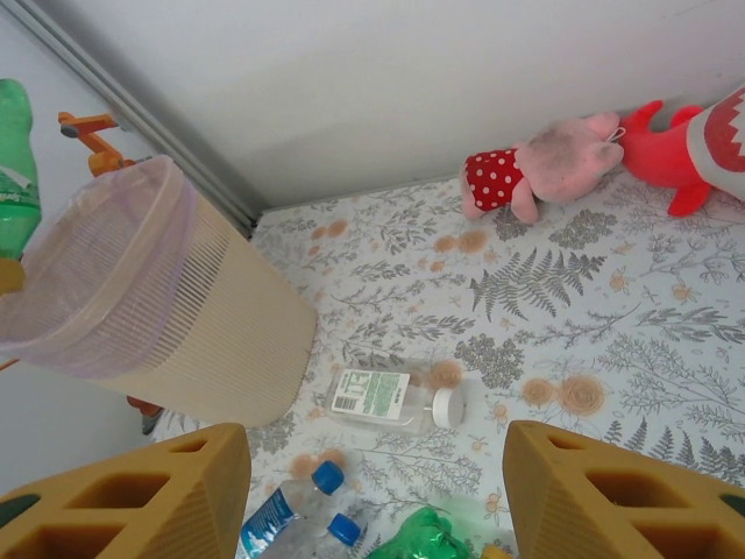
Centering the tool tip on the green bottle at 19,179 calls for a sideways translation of 0.260 metres to the left.
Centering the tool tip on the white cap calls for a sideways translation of 0.075 metres to the right.
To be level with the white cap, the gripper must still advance 0.286 metres.
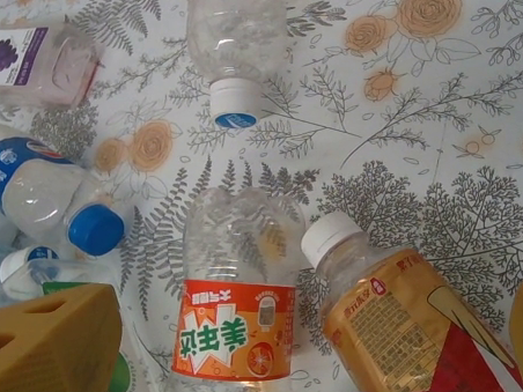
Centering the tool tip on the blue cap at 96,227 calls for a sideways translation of 0.138 metres to the left.
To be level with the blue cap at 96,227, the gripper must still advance 0.166 metres.
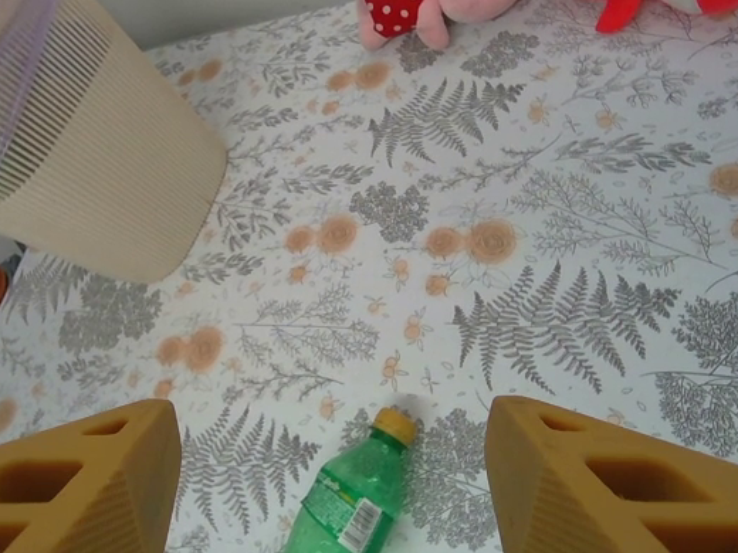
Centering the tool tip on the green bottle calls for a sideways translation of 0.015 metres to the right.
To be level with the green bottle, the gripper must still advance 0.175 metres.
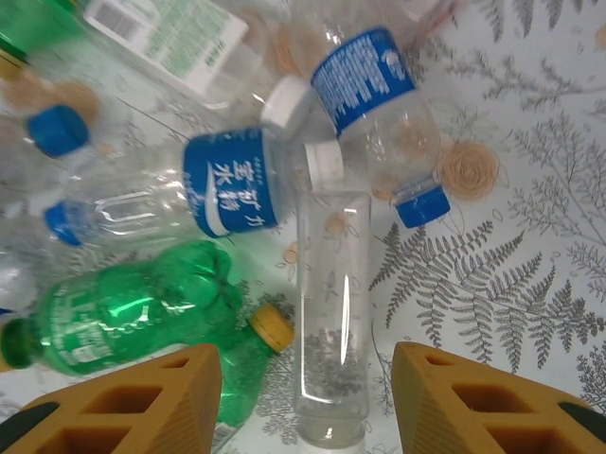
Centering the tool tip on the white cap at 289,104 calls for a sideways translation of 0.009 metres to the left.
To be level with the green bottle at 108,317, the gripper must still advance 0.095 metres.
